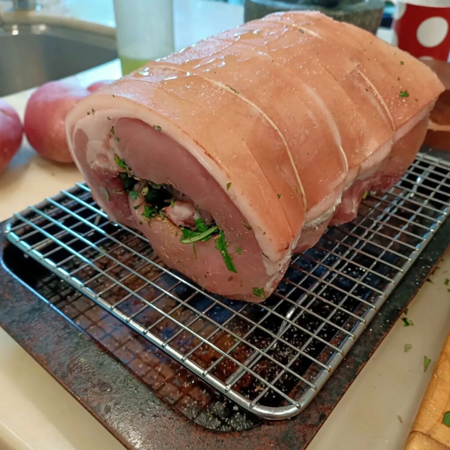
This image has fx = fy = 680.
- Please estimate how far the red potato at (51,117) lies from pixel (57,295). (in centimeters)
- approx 17.3 centimetres
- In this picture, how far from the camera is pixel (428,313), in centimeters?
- 46.0 centimetres, roughly.
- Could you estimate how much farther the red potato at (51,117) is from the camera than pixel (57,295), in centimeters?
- 9.6 centimetres, approximately.
